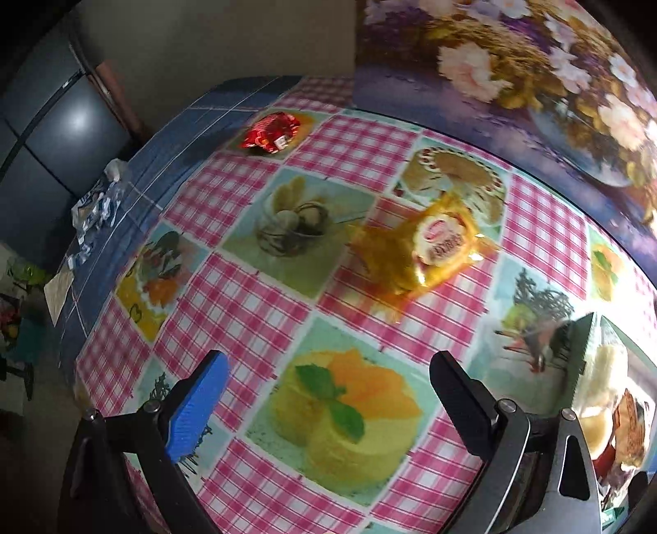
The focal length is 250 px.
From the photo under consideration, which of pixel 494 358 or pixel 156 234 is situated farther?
pixel 156 234

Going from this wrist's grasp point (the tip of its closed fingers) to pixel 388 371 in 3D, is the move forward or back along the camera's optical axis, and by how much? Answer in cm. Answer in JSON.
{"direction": "forward", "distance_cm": 3.9}

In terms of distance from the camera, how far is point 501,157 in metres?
0.227

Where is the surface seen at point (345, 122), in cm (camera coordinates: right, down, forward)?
(2.4, -21.2, 28.5)

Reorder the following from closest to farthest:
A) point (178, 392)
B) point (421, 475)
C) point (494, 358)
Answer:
point (178, 392) → point (421, 475) → point (494, 358)

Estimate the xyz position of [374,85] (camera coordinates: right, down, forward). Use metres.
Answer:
(0.062, -0.259, 0.253)

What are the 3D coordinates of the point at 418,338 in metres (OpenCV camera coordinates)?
(0.068, 0.042, 0.175)

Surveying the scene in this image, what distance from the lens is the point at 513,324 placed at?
0.538 ft

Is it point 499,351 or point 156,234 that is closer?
point 499,351

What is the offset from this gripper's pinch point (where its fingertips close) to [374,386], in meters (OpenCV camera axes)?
(0.034, 0.040, 0.037)

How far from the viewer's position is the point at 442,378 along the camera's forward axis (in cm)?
9.1

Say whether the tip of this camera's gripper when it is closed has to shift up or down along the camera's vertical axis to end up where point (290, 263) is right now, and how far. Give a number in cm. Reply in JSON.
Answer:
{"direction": "up", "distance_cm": 5.0}

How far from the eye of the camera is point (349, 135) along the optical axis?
0.272 m

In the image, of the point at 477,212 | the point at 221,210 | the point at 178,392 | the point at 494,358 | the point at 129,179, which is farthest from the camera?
the point at 129,179

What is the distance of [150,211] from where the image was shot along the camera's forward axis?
0.285 m

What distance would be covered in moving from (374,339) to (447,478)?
0.128m

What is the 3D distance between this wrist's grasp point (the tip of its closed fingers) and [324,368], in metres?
0.055

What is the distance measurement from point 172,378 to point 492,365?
27.5 cm

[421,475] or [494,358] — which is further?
[494,358]

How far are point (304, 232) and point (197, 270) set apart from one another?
115 millimetres

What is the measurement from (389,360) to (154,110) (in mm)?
1333

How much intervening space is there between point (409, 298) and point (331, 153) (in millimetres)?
186

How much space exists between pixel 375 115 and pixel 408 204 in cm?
16.9

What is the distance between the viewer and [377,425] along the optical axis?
156 mm

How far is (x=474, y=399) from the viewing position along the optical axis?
0.068m

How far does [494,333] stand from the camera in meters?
0.165

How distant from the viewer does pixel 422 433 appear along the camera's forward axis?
0.484ft
